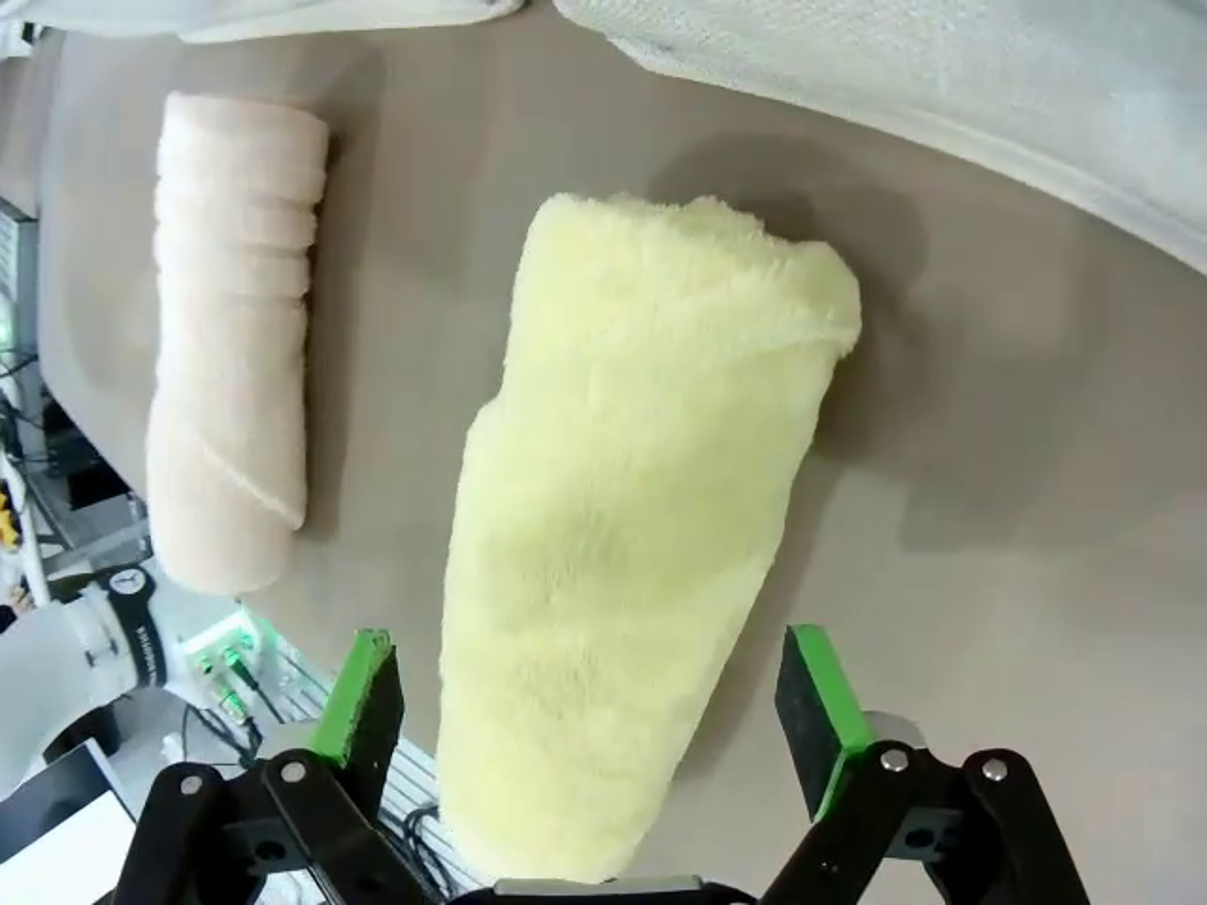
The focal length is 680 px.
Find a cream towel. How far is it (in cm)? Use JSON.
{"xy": [638, 444], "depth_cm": 13.4}
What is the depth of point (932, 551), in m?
0.176
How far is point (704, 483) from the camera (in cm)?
13.9
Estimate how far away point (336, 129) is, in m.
0.246
